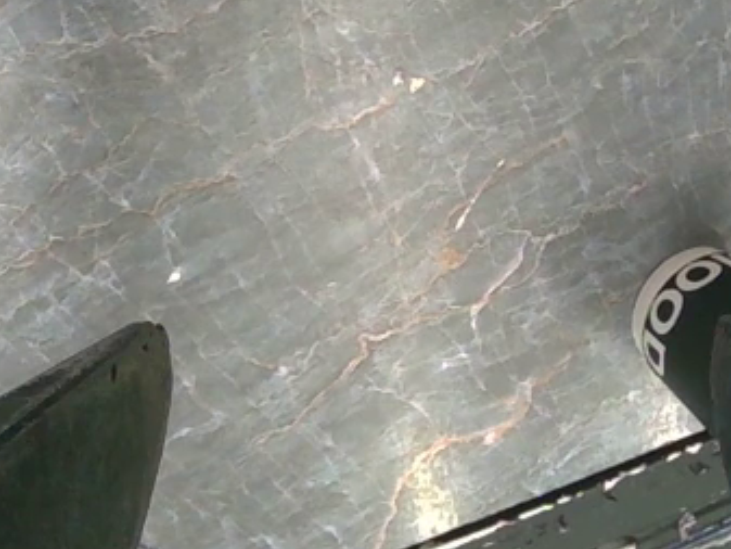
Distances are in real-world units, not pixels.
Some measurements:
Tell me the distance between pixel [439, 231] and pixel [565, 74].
7.9 cm

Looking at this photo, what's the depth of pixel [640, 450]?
45.4 cm

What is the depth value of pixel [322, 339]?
37.2 cm

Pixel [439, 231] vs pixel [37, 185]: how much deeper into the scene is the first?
5.5 cm

